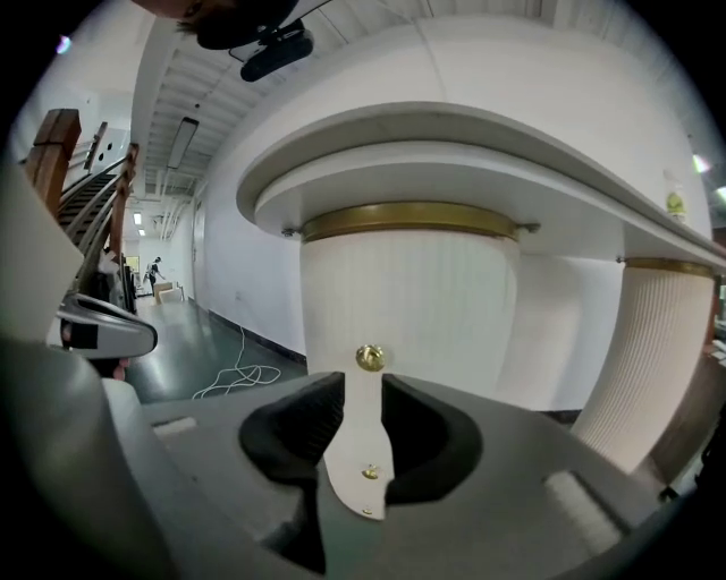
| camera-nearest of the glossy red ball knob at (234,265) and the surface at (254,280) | no glossy red ball knob in this image |
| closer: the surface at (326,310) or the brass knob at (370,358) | the brass knob at (370,358) |
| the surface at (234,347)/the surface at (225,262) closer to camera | the surface at (234,347) |
